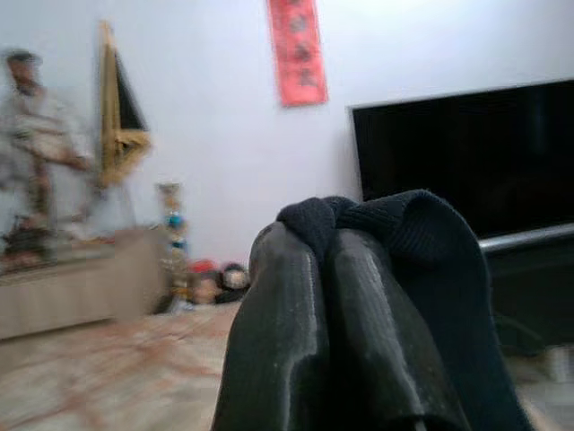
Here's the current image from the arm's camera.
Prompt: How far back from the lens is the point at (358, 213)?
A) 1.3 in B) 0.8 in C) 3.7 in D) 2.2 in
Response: C)

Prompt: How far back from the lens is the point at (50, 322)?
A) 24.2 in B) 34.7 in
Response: B)

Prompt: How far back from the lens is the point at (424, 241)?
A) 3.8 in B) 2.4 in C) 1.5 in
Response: A)

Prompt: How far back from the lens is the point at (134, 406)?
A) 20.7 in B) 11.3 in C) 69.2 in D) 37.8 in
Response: A)

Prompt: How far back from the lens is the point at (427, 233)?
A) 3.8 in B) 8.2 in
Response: A)

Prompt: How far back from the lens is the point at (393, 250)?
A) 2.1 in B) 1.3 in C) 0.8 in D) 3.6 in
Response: D)

